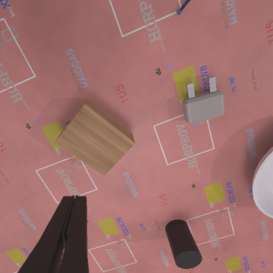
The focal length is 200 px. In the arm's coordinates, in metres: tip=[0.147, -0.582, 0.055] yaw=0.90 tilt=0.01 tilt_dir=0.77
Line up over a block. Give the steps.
Block: pixel (95, 138)
Spot straight below the gripper: (87, 152)
Offset right in the image ≈ 0.010 m
Offset up in the image ≈ 0.015 m
Image right, in the arm's axes = (cos(yaw), sin(yaw)) = (cos(0.90), sin(0.90)) = (0.622, 0.783)
Image up, in the arm's axes = (-sin(yaw), cos(yaw)) = (-0.783, 0.622)
Move = offset right × image right + offset up × image up = 0.010 × (0.622, 0.783) + 0.015 × (-0.783, 0.622) = (-0.006, 0.017) m
Target = tip + move = (0.147, -0.582) + (-0.006, 0.017) = (0.141, -0.565) m
Distance to move = √((-0.006)² + 0.017²) = 0.018 m
Lined up before moving (within 0.02 m)? 0.018 < 0.02, so yes
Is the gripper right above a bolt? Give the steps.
Bolt: pixel (182, 8)
Spot straight below the gripper: (87, 152)
Offset right in the image ≈ 0.089 m
Offset up in the image ≈ 0.132 m
Image right, in the arm's axes = (cos(yaw), sin(yaw)) = (cos(0.90), sin(0.90)) = (0.622, 0.783)
Image up, in the arm's axes = (-sin(yaw), cos(yaw)) = (-0.783, 0.622)
Move = offset right × image right + offset up × image up = 0.089 × (0.622, 0.783) + 0.132 × (-0.783, 0.622) = (-0.048, 0.152) m
Target = tip + move = (0.147, -0.582) + (-0.048, 0.152) = (0.099, -0.430) m
Distance to move = √((-0.048)² + 0.152²) = 0.159 m
Lined up (within 0.02 m)? 0.159 ≥ 0.02, so no
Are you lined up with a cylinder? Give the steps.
Cylinder: pixel (182, 245)
Spot straight below the gripper: (87, 152)
Offset right in the image ≈ 0.113 m
Offset up in the image ≈ -0.123 m
Image right, in the arm's axes = (cos(yaw), sin(yaw)) = (cos(0.90), sin(0.90)) = (0.622, 0.783)
Image up, in the arm's axes = (-sin(yaw), cos(yaw)) = (-0.783, 0.622)
Move = offset right × image right + offset up × image up = 0.113 × (0.622, 0.783) + (-0.123) × (-0.783, 0.622) = (0.167, 0.012) m
Target = tip + move = (0.147, -0.582) + (0.167, 0.012) = (0.314, -0.570) m
Distance to move = √(0.167² + 0.012²) = 0.167 m
Lined up (within 0.02 m)? 0.167 ≥ 0.02, so no
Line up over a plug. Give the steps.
Plug: pixel (203, 103)
Spot straight below the gripper: (87, 152)
Offset right in the image ≈ 0.119 m
Offset up in the image ≈ 0.048 m
Image right, in the arm's axes = (cos(yaw), sin(yaw)) = (cos(0.90), sin(0.90)) = (0.622, 0.783)
Image up, in the arm's axes = (-sin(yaw), cos(yaw)) = (-0.783, 0.622)
Move = offset right × image right + offset up × image up = 0.119 × (0.622, 0.783) + 0.048 × (-0.783, 0.622) = (0.036, 0.123) m
Target = tip + move = (0.147, -0.582) + (0.036, 0.123) = (0.183, -0.459) m
Distance to move = √(0.036² + 0.123²) = 0.128 m
Lined up before moving (within 0.02 m)? 0.128 ≥ 0.02, so no
